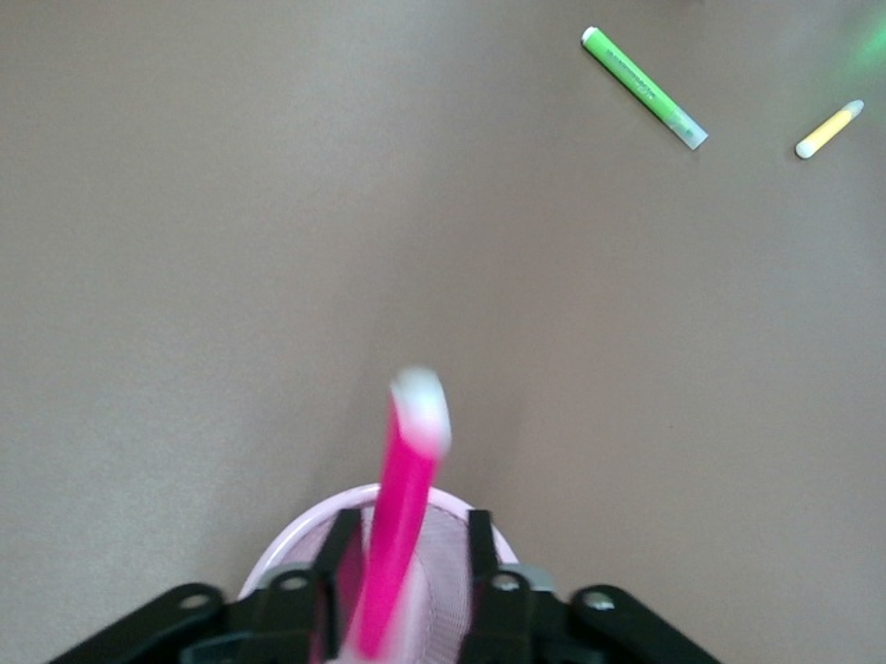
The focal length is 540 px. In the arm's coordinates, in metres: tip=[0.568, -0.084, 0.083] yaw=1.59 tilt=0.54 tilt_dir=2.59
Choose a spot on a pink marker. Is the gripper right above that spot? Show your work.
Pink marker: at (399, 518)
Where the gripper would land: (413, 540)
Offset right in the picture ~ -0.006 m
Offset up in the picture ~ 0.007 m
Picture right, in the arm's axes = (cos(yaw), sin(yaw)) = (cos(1.59), sin(1.59)) = (-0.019, 1.000)
Picture up, in the arm's axes = (-sin(yaw), cos(yaw)) = (-1.000, -0.019)
Move = offset right * picture right + offset up * picture up = -0.006 * (-0.019, 1.000) + 0.007 * (-1.000, -0.019) = (-0.007, -0.006) m
New position = tip + move = (0.568, -0.084) + (-0.007, -0.006) = (0.561, -0.090) m
Distance to move = sqrt((-0.007)**2 + (-0.006)**2) = 0.009 m
Lined up (within 0.02 m)? 0.009 < 0.02, so yes
